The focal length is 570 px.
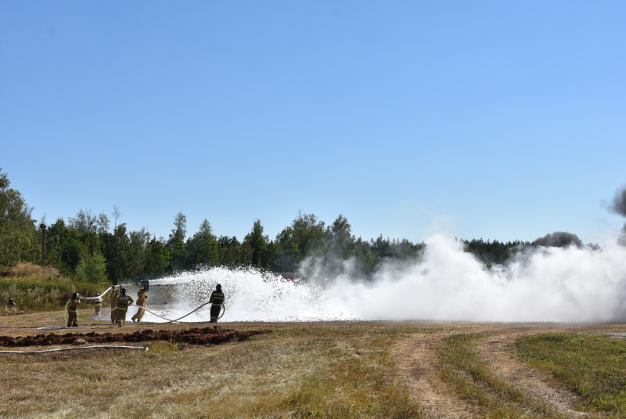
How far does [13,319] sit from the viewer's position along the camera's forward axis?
3500 cm

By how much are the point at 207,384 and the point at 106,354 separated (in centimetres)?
677

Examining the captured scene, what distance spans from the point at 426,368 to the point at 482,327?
518 inches

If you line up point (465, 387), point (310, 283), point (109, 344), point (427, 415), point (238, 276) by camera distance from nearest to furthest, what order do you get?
point (427, 415)
point (465, 387)
point (109, 344)
point (238, 276)
point (310, 283)

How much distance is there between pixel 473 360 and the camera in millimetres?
17266

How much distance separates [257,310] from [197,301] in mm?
7679

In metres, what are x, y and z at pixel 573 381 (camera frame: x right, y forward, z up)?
(6.20, 13.63, -4.07)

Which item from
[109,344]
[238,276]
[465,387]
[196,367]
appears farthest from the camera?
[238,276]

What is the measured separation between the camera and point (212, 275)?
40562 millimetres

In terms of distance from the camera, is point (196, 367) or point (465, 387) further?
point (196, 367)

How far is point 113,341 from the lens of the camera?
2236 centimetres

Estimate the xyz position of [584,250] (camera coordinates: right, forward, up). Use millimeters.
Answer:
(19817, 41938, -2974)

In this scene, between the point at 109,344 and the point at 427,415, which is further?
the point at 109,344

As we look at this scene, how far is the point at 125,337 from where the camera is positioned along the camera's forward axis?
22750 mm

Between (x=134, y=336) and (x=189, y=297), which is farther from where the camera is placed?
(x=189, y=297)

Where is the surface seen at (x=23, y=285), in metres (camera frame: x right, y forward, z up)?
(-25.56, 50.59, -6.69)

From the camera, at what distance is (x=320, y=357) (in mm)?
18266

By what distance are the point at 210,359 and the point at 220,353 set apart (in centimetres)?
140

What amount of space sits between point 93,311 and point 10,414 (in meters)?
31.0

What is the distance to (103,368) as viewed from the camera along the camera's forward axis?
1725cm

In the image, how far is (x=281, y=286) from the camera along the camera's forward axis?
135 feet

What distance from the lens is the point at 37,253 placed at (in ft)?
250

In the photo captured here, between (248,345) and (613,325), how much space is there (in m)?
19.4
